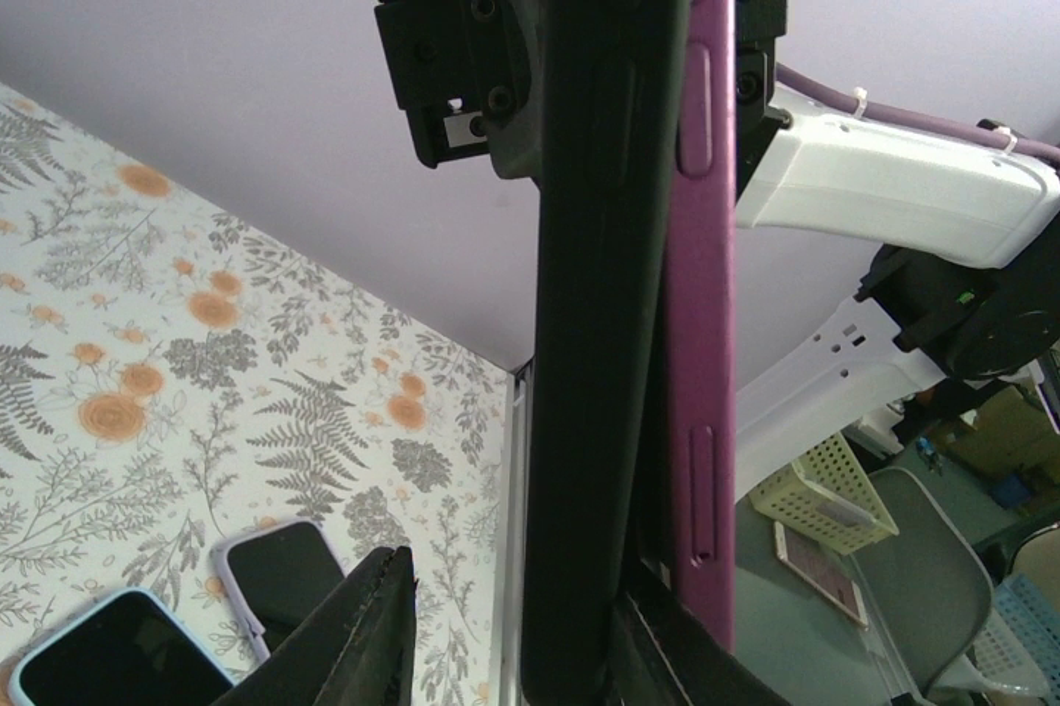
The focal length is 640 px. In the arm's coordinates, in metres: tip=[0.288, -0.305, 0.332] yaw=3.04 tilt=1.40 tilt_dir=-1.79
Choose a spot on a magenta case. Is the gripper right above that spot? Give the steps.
Magenta case: pixel (702, 187)
Going straight down, the gripper lands at: (503, 581)
Offset right in the image ≈ -0.013 m, ignoring height (the point only appears right of the landing spot because of the viewpoint)
Offset up in the image ≈ 0.010 m
Image right, in the arm's axes = (cos(yaw), sin(yaw)) = (cos(3.04), sin(3.04)) = (-0.995, 0.101)
Image up, in the arm's axes = (-sin(yaw), cos(yaw)) = (-0.101, -0.995)
Move = offset right × image right + offset up × image up = -0.013 × (-0.995, 0.101) + 0.010 × (-0.101, -0.995) = (0.012, -0.011) m
Target = tip + move = (0.288, -0.305) + (0.012, -0.011) = (0.300, -0.316) m
Distance to move = √(0.012² + (-0.011)²) = 0.016 m
Lined up (within 0.02 m)? 0.016 < 0.02, so yes
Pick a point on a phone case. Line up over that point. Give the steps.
Phone case: pixel (136, 589)
Going straight down, the gripper lands at: (503, 581)
Offset right in the image ≈ -0.045 m
Offset up in the image ≈ 0.149 m
Image right, in the arm's axes = (cos(yaw), sin(yaw)) = (cos(3.04), sin(3.04)) = (-0.995, 0.101)
Image up, in the arm's axes = (-sin(yaw), cos(yaw)) = (-0.101, -0.995)
Move = offset right × image right + offset up × image up = -0.045 × (-0.995, 0.101) + 0.149 × (-0.101, -0.995) = (0.030, -0.153) m
Target = tip + move = (0.288, -0.305) + (0.030, -0.153) = (0.318, -0.458) m
Distance to move = √(0.030² + (-0.153)²) = 0.156 m
Lined up to begin with (within 0.02 m)? 0.156 ≥ 0.02, so no
